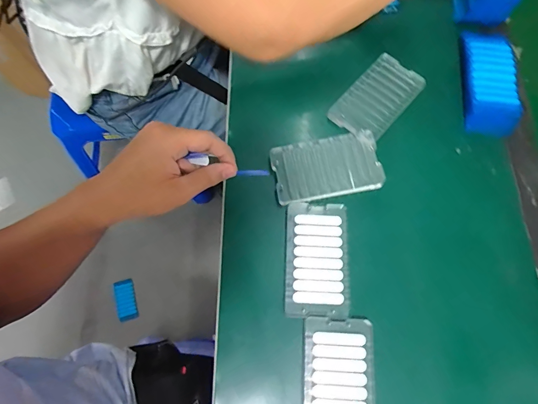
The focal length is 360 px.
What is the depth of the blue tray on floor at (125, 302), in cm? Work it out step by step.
Opposite edges: (122, 280), (129, 320)
True size ≈ 12.4 cm
Size in pixels = √((129 − 122)² + (320 − 280)²) = 41 px
Depth = focal length × true size ÷ size in pixels = 360 × 12.4 ÷ 41 = 108.9 cm
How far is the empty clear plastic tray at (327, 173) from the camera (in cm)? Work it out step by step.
Opposite edges: (275, 186), (383, 167)
True size ≈ 12.6 cm
Size in pixels = √((383 − 275)² + (186 − 167)²) = 110 px
Depth = focal length × true size ÷ size in pixels = 360 × 12.6 ÷ 110 = 41.2 cm
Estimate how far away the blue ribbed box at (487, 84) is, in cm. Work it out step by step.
Opposite edges: (489, 35), (494, 136)
True size ≈ 12.9 cm
Size in pixels = √((494 − 489)² + (136 − 35)²) = 101 px
Depth = focal length × true size ÷ size in pixels = 360 × 12.9 ÷ 101 = 46.0 cm
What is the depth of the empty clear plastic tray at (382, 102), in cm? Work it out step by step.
Opposite edges: (398, 61), (339, 127)
True size ≈ 11.2 cm
Size in pixels = √((398 − 339)² + (127 − 61)²) = 89 px
Depth = focal length × true size ÷ size in pixels = 360 × 11.2 ÷ 89 = 45.3 cm
